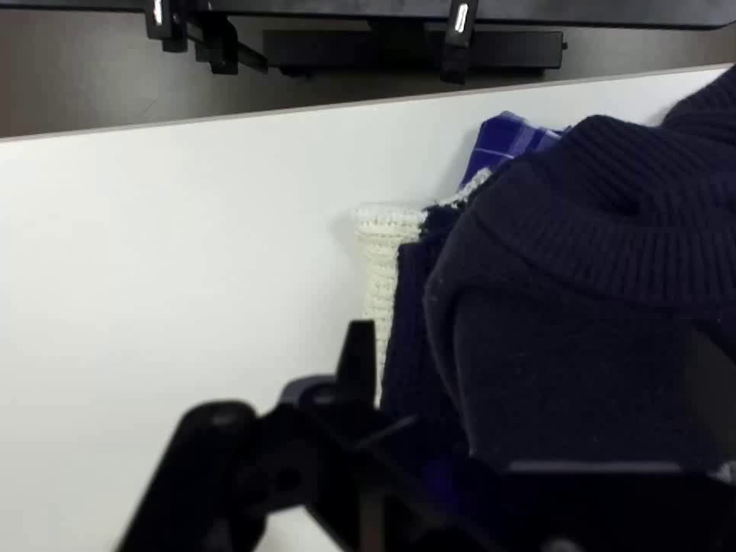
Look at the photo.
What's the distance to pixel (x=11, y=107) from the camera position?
126.4 cm, roughly.
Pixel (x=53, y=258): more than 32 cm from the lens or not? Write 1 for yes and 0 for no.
1
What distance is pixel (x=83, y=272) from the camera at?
40.7 cm from the camera.
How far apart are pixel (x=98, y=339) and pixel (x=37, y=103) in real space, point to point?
Estimated: 106.0 cm.
